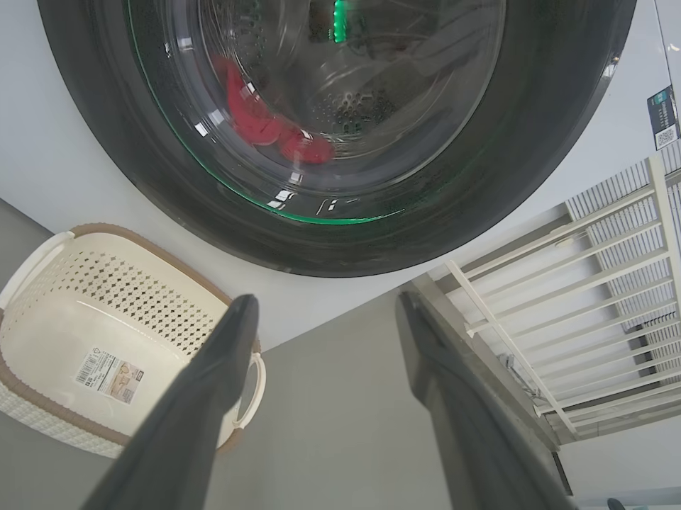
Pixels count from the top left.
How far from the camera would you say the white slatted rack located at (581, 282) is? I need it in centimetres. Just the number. 158
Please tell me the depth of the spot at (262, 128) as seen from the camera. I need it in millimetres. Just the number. 413
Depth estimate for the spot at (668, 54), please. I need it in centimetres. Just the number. 31
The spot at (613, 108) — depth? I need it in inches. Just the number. 14
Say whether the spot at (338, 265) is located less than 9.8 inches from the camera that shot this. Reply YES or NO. NO.
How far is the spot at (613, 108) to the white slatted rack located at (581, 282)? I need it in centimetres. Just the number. 150
